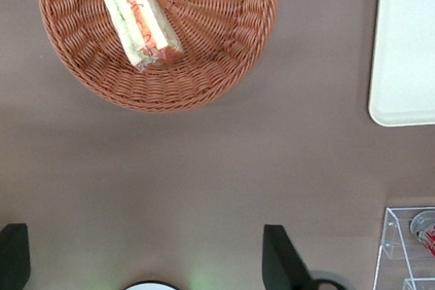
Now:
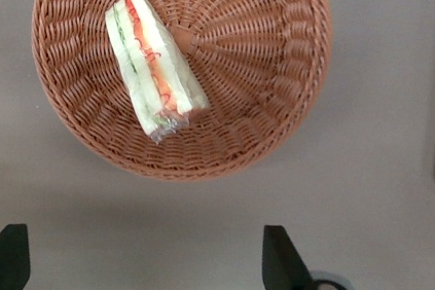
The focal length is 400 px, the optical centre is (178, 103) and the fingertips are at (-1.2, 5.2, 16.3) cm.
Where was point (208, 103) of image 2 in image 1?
[182, 48]
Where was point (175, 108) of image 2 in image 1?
[155, 45]
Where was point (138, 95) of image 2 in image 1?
[125, 36]
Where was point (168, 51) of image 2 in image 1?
[149, 3]
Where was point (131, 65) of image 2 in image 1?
[119, 14]
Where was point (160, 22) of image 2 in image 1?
out of view
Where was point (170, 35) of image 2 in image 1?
out of view
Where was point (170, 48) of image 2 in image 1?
[150, 1]
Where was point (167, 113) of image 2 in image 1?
[148, 49]
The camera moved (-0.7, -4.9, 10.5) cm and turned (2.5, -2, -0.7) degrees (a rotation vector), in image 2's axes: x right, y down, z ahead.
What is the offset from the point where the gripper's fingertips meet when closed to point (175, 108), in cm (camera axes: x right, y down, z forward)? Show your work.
Same point in image 1: (155, 45)
Lens distortion: small
Without the rotation = (155, 45) rotated by (-2.5, 2, 0.7) degrees = (170, 63)
Shift in y = 63 - 108 = -45 px
Pixels from centre = 63 - 103 = -40 px
Depth = (focal length * move down - pixels from centre * move ahead) / shift = (400 * (-4.9) - (-40) * 10.5) / (-45) = (-1960 - (-420)) / (-45) = -1540 / (-45) = 34.2 cm
Right of the camera = (x - centre x) * depth / focal length = (175 - 178) * 34.2 / 400 = -0.3 cm
Down from the camera = (y - centre y) * depth / focal length = (108 - 103) * 34.2 / 400 = 0.4 cm
From the fingertips = (right, down, depth) - fingertips = (-0.3, 0.4, 34.2) - (-1.2, 5.2, 16.3) = (0.9, -4.8, 17.9) cm
Would closing now pinch that exact spot? no
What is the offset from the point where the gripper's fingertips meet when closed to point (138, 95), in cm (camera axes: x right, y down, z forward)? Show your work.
Same point in image 1: (125, 36)
Lens distortion: small
Without the rotation = (125, 36) rotated by (-2.5, 2, 0.7) degrees = (140, 54)
Shift in y = 54 - 95 = -41 px
Pixels from centre = 54 - 103 = -49 px
Depth = (focal length * move down - pixels from centre * move ahead) / shift = (400 * (-4.9) - (-49) * 10.5) / (-41) = (-1960 - (-514.5)) / (-41) = -1445.5 / (-41) = 35.3 cm
Right of the camera = (x - centre x) * depth / focal length = (138 - 178) * 35.3 / 400 = -3.5 cm
Down from the camera = (y - centre y) * depth / focal length = (95 - 103) * 35.3 / 400 = -0.7 cm
From the fingertips = (right, down, depth) - fingertips = (-3.5, -0.7, 35.3) - (-1.2, 5.2, 16.3) = (-2.3, -5.9, 19.0) cm
Would closing now pinch that exact spot? no
